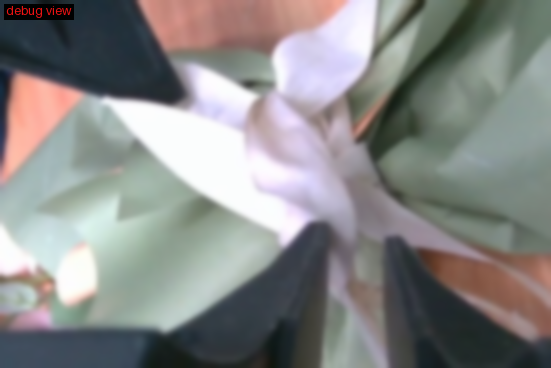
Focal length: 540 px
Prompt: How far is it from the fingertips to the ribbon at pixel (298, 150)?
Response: 3.0 centimetres.

